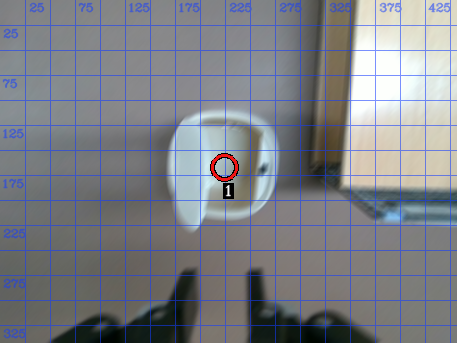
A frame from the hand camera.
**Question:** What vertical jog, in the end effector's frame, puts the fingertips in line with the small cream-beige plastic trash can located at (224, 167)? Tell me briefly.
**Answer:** Roughly 1.1 centimeters up.

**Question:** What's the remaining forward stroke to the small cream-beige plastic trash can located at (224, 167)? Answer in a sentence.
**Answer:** I'd say 35.7 centimeters.

